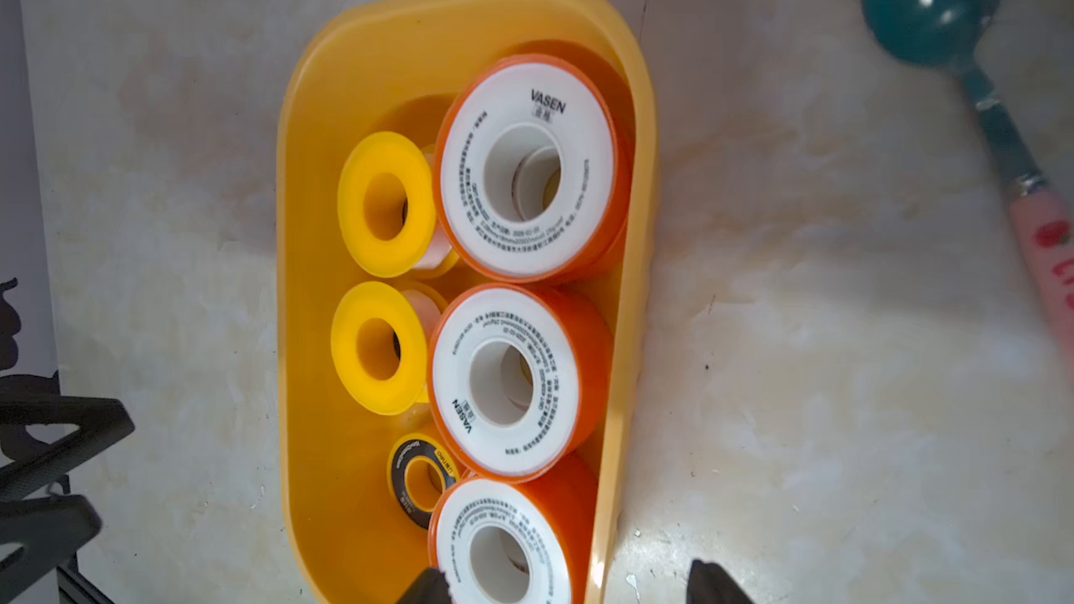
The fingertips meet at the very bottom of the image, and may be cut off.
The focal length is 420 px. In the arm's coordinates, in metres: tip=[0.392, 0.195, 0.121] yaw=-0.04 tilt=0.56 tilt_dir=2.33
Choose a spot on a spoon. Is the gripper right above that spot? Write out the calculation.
Spoon: pixel (928, 29)
Where the gripper would land: (668, 455)
Error right in the picture ≈ 0.082 m
Error up in the picture ≈ 0.145 m
Picture right, in the arm's axes = (cos(yaw), sin(yaw)) = (cos(-0.04), sin(-0.04)) = (0.999, -0.040)
Picture up, in the arm's axes = (-sin(yaw), cos(yaw)) = (0.040, 0.999)
Move = error right × picture right + error up × picture up = 0.082 × (0.999, -0.040) + 0.145 × (0.040, 0.999) = (0.088, 0.142) m
New position = tip + move = (0.392, 0.195) + (0.088, 0.142) = (0.480, 0.337) m
Distance to move = √(0.088² + 0.142²) = 0.167 m
Lined up (within 0.02 m)? 0.167 ≥ 0.02, so no
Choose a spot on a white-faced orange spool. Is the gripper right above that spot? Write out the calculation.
White-faced orange spool: pixel (528, 129)
Where the gripper would land: (668, 455)
Error right in the picture ≈ -0.043 m
Error up in the picture ≈ 0.122 m
Picture right, in the arm's axes = (cos(yaw), sin(yaw)) = (cos(-0.04), sin(-0.04)) = (0.999, -0.040)
Picture up, in the arm's axes = (-sin(yaw), cos(yaw)) = (0.040, 0.999)
Move = error right × picture right + error up × picture up = -0.043 × (0.999, -0.040) + 0.122 × (0.040, 0.999) = (-0.038, 0.124) m
New position = tip + move = (0.392, 0.195) + (-0.038, 0.124) = (0.354, 0.319) m
Distance to move = √((-0.038)² + 0.124²) = 0.130 m
Lined up (within 0.02 m)? 0.130 ≥ 0.02, so no
